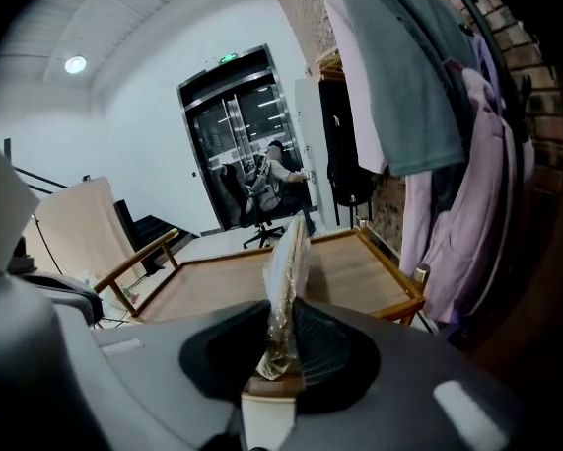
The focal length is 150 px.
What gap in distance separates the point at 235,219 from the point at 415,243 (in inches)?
125.23

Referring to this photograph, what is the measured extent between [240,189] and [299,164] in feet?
4.653

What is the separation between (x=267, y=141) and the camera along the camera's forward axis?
2.589 m

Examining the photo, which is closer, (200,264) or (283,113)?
(200,264)

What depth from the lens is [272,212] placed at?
5.982 ft

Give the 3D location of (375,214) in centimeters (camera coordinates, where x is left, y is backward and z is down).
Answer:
(-88.0, -126.5, -10.5)

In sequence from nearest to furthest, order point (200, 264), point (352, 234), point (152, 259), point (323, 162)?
point (352, 234) < point (200, 264) < point (323, 162) < point (152, 259)

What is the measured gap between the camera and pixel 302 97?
1.341m

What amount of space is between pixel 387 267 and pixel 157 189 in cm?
403.4

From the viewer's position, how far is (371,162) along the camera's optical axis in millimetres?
290

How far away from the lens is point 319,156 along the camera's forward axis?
1584mm

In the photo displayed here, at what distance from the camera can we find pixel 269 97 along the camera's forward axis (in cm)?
226.7

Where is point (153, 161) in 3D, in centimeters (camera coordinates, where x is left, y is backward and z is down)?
(279.3, -254.3, -140.3)

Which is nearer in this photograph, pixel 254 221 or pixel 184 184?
pixel 254 221

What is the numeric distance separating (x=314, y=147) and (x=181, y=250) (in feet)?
10.145

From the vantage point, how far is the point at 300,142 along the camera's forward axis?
95.55 inches

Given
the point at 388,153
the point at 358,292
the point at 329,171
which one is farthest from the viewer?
the point at 329,171

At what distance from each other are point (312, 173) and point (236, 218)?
2.008 meters

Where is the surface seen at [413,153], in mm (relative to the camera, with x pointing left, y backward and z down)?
(-183, -155, -101)

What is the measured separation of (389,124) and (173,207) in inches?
150.21

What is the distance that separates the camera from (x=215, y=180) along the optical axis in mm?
2882

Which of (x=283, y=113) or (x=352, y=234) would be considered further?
(x=283, y=113)

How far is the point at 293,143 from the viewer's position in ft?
8.465
